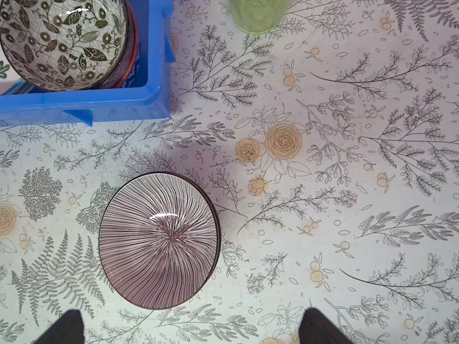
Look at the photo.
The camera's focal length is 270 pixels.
From which side should air be blown at the leaf-patterned bowl located at (63, 22) to move it toward the photo's middle, left or right? Return JSON. Answer: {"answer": "left"}
Suppose the planner flips the frame vertically. Which side, left or right, holds the leaf-patterned bowl located at (63, 22)? Return JSON. Answer: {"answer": "left"}
